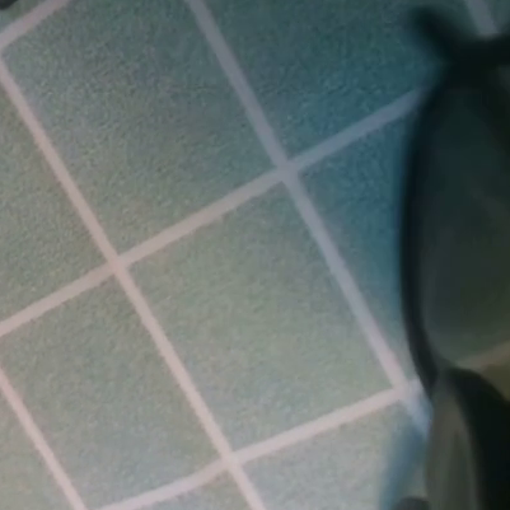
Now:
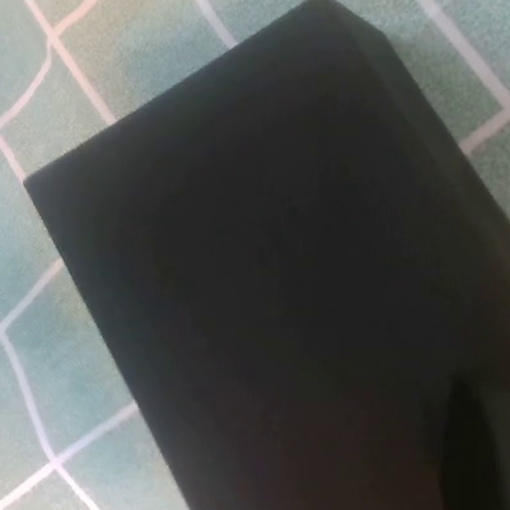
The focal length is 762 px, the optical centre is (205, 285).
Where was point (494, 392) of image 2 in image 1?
on the gripper
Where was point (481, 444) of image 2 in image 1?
on the gripper
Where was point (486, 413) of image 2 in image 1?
on the gripper
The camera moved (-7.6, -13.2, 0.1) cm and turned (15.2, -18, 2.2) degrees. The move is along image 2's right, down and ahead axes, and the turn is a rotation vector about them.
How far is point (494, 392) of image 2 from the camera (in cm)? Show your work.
In image 1: it moves with the camera, so can't triangulate
Depth ≈ 10.8 cm
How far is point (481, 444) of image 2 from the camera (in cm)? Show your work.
In image 1: it moves with the camera, so can't triangulate
Depth ≈ 9.8 cm
